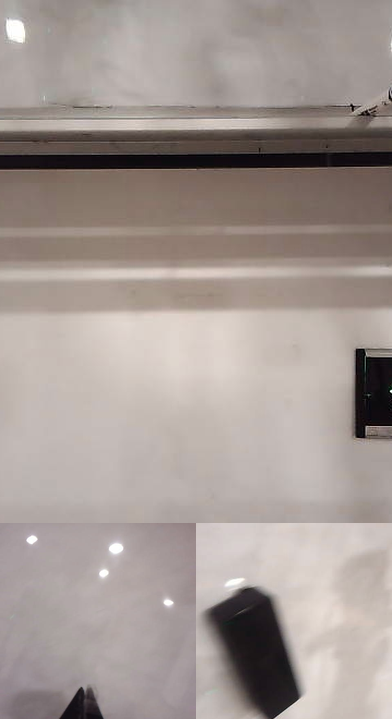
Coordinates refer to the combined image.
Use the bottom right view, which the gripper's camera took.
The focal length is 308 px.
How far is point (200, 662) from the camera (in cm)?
26.4
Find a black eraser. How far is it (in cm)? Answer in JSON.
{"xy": [255, 651], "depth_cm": 25.4}
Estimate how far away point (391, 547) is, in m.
0.351
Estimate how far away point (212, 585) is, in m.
0.242
